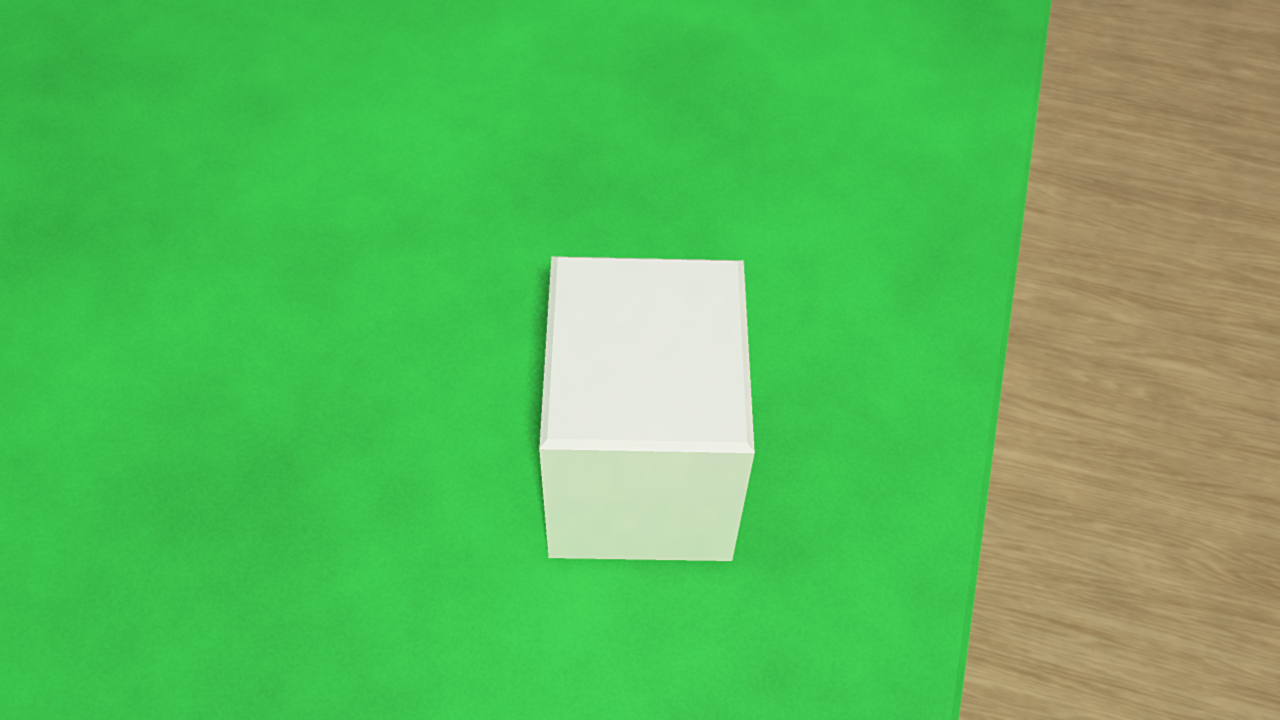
- From point (708, 555), how far is the block at (645, 408)?
(A) 5 cm
(B) 1 cm
(C) 10 cm
(D) 2 cm
- A
- Estimate how far point (786, 466) lies from point (227, 506) in the physical scene.
(A) 4 cm
(B) 22 cm
(C) 13 cm
(D) 7 cm
- C
- Camera-to-block at (645, 408) range?
(A) 23 cm
(B) 40 cm
- A
- Distance from camera: which is greater, point (148, 225) or point (227, 506)?
(A) point (227, 506)
(B) point (148, 225)
- B
- Would you say point (566, 349) sits under 50 cm away from the camera?
(A) No
(B) Yes
- B
- Tell me the distance from the camera to point (786, 466).
(A) 110 cm
(B) 14 cm
(C) 28 cm
(D) 55 cm
- C
